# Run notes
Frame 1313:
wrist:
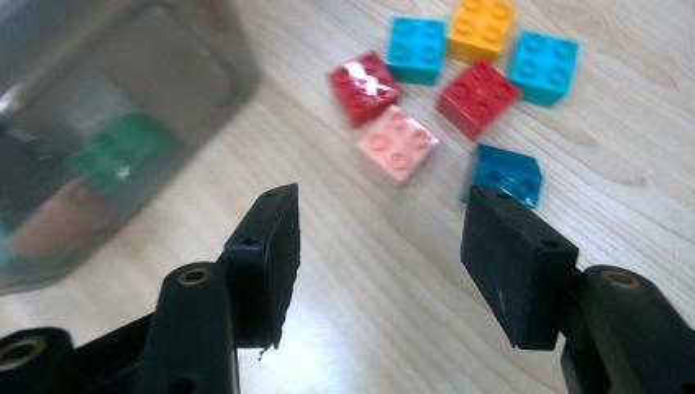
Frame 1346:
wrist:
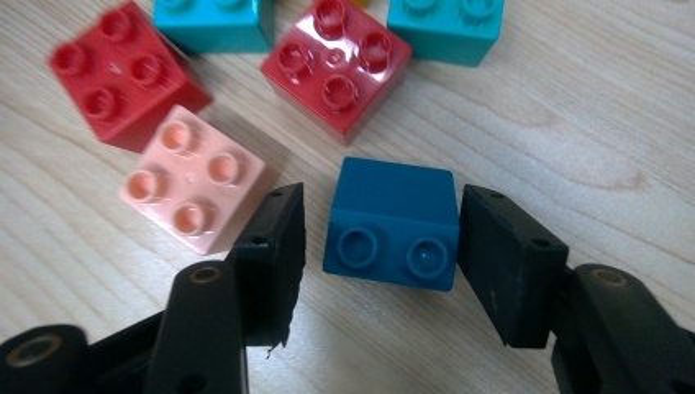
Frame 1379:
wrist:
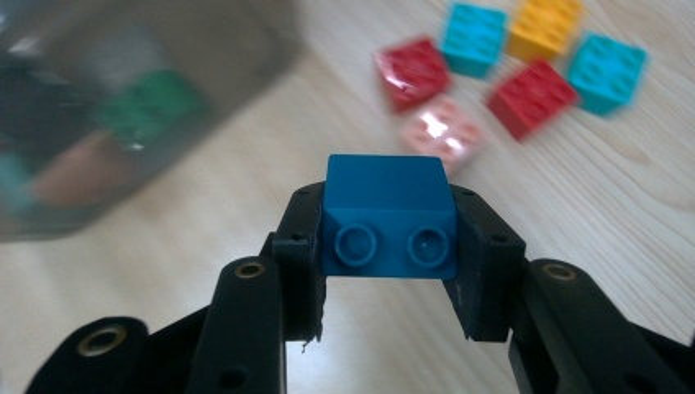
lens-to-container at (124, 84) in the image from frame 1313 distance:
23.5 cm
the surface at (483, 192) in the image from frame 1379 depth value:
19.3 cm
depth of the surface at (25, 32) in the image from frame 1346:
12.6 cm
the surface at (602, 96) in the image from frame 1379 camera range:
18.2 cm
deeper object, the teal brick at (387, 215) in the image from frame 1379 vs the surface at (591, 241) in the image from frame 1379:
the surface at (591, 241) in the image from frame 1379
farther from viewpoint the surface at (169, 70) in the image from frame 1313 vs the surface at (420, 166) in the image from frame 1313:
the surface at (169, 70) in the image from frame 1313
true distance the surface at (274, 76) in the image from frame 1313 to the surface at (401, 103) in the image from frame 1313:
8.2 cm
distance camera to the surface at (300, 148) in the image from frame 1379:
20.6 cm
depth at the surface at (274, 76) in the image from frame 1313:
22.8 cm
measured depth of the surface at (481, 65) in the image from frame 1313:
19.5 cm
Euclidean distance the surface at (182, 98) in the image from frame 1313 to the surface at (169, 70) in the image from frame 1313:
2.4 cm
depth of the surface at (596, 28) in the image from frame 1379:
20.7 cm
